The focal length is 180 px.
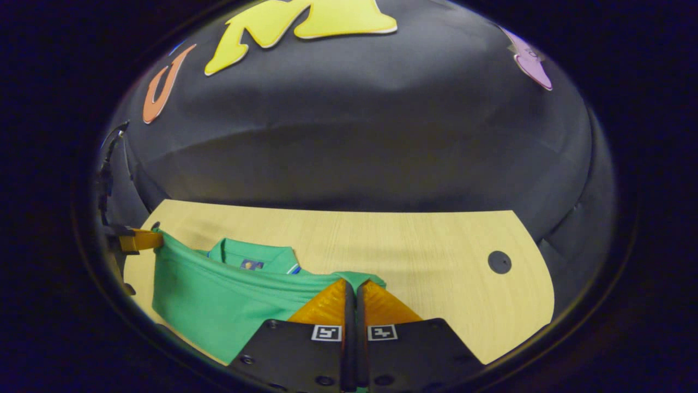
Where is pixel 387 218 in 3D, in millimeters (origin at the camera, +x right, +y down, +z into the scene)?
(71, 36, 324)

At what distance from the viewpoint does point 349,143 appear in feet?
0.813

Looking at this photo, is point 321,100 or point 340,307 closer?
point 340,307

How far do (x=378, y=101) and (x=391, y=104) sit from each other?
1.9 cm

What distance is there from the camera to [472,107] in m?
0.175

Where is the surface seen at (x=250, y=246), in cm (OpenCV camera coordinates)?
(-17.3, 8.9, 25.9)

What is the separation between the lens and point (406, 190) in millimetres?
302

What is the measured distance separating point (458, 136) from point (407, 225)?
196 millimetres

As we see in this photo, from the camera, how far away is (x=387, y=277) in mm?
218

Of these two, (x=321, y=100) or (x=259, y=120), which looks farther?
(x=259, y=120)

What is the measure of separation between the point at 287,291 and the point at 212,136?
0.336 metres

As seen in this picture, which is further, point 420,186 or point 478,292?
point 420,186

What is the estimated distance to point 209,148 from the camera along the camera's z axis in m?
0.256

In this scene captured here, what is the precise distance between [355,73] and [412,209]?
0.950ft

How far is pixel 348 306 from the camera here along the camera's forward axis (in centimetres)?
9.0

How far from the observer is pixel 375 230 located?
11.75 inches

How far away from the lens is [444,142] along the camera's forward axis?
0.227 m

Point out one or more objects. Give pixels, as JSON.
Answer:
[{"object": "shirt", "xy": [218, 305]}]
